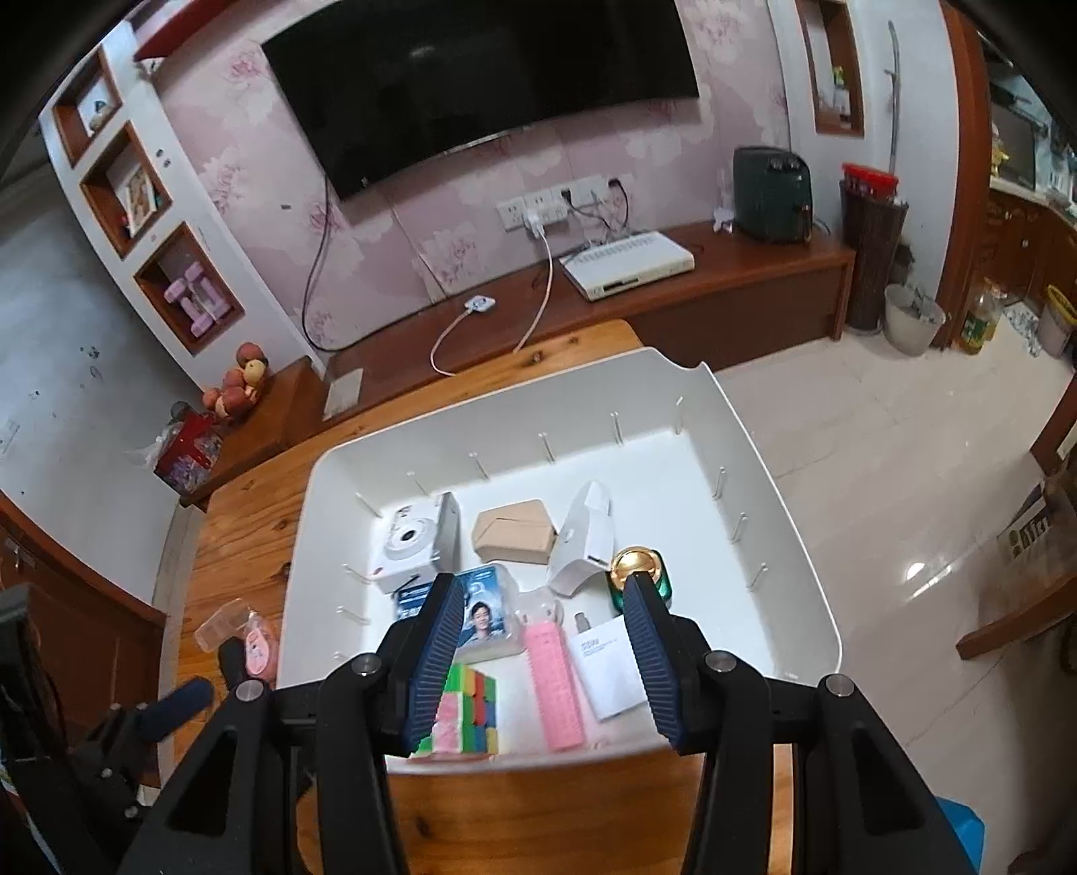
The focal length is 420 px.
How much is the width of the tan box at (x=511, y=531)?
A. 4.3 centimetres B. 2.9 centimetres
A.

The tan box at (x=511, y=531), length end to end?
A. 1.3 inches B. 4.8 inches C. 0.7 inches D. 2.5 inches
D.

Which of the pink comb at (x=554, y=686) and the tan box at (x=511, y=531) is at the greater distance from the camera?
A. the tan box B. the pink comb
A.

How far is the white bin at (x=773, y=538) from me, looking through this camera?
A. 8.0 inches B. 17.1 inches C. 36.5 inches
A.

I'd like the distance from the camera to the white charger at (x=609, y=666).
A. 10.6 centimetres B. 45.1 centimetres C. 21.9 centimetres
C.

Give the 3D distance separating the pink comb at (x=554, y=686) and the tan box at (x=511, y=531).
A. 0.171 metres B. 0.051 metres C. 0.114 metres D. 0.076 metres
C.

